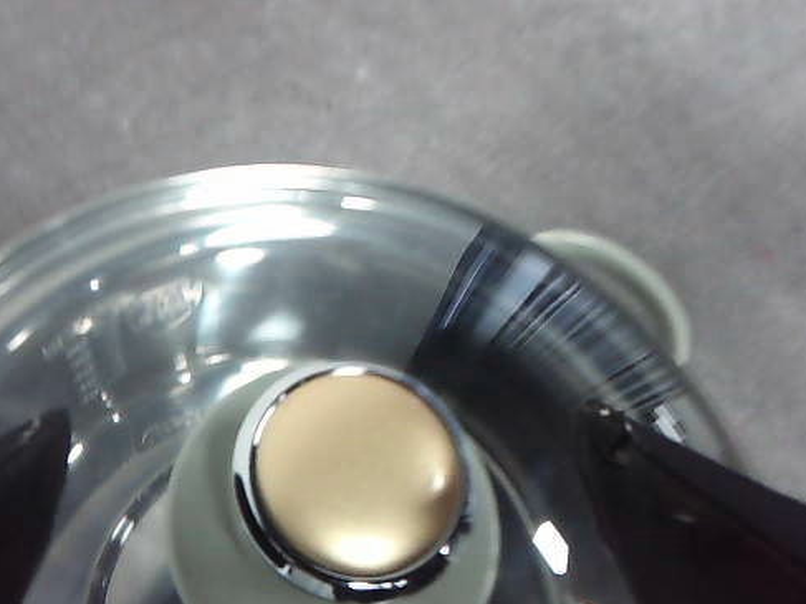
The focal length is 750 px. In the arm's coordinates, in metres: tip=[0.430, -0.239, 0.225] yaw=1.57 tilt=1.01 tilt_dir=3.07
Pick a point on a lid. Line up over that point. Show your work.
Lid: pixel (323, 376)
Spot straight below the gripper: (318, 465)
Error right in the image ≈ 0.001 m
Error up in the image ≈ 0.019 m
Image right, in the arm's axes = (cos(yaw), sin(yaw)) = (cos(1.57), sin(1.57)) = (0.001, 1.000)
Image up, in the arm's axes = (-sin(yaw), cos(yaw)) = (-1.000, 0.001)
Move = error right · image right + error up · image up = 0.001 · (0.001, 1.000) + 0.019 · (-1.000, 0.001) = (-0.019, 0.001) m
New position = tip + move = (0.430, -0.239) + (-0.019, 0.001) = (0.411, -0.238) m
Distance to move = √((-0.019)² + 0.001²) = 0.019 m
Lined up already (within 0.02 m)? 0.019 < 0.02, so yes
